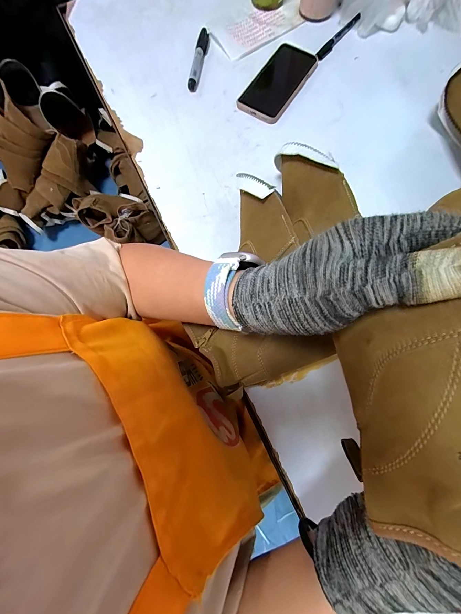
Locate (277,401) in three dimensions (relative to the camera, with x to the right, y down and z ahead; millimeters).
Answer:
(62, 124, 352)

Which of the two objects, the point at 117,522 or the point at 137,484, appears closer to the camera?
the point at 117,522

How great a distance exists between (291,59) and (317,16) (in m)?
0.083

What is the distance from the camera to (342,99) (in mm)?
480

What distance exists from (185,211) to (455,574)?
1.482 ft

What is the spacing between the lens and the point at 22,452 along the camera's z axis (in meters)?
0.142

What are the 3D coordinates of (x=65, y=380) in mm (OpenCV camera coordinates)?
(-109, 48, 177)

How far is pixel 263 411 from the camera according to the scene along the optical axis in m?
0.349

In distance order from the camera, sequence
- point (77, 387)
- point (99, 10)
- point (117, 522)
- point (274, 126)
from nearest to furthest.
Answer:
point (117, 522) → point (77, 387) → point (274, 126) → point (99, 10)

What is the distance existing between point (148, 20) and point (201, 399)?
74.2 centimetres

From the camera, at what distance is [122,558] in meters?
0.153

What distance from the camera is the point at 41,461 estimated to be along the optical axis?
0.146m

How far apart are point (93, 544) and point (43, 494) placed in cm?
3.8

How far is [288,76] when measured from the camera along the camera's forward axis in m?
0.584

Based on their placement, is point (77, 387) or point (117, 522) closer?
point (117, 522)

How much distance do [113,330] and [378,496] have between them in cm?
23.3

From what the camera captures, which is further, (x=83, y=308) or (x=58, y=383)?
(x=83, y=308)

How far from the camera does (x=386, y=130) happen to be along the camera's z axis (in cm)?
46.4

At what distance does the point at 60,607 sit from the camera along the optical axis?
122 mm

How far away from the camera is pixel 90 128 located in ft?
4.062

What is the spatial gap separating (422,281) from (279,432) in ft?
0.910

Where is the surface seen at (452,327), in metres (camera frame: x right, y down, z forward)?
(0.109, 0.010, 0.132)

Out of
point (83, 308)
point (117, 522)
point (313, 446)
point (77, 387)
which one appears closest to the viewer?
point (117, 522)
